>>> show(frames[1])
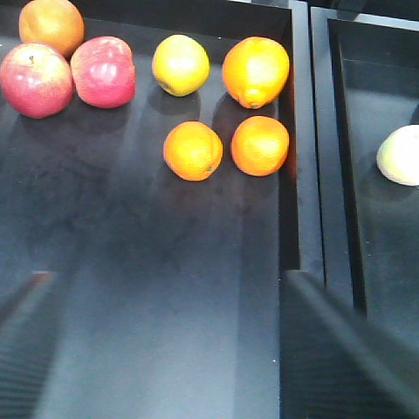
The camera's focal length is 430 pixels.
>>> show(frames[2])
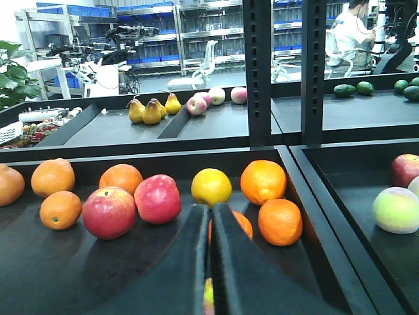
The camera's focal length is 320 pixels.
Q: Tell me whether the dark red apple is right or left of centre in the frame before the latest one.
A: left
